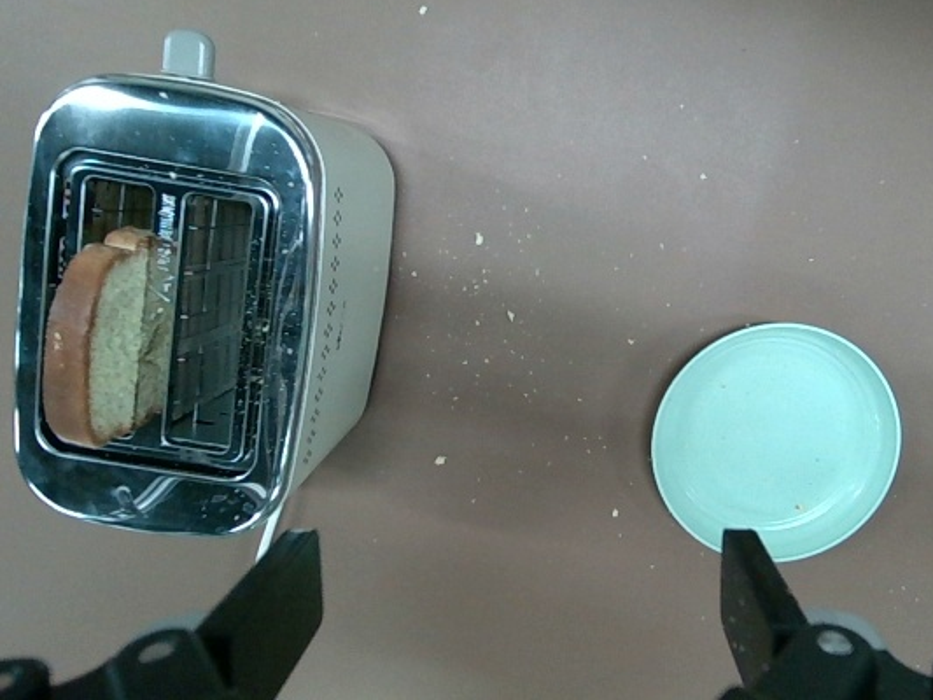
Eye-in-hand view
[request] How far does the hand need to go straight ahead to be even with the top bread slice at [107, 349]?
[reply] 15.8 centimetres
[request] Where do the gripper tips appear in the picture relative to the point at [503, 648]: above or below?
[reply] above
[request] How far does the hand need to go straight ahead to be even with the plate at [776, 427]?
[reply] 38.2 centimetres
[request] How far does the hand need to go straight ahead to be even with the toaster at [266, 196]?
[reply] 19.3 centimetres
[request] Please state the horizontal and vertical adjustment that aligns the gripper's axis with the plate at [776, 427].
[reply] right by 18.1 centimetres and down by 8.6 centimetres
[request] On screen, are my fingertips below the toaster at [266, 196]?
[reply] yes
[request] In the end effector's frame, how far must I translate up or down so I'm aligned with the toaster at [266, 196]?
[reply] up by 9.3 centimetres
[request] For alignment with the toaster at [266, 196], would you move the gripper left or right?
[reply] left
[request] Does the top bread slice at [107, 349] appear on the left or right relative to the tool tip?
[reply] left
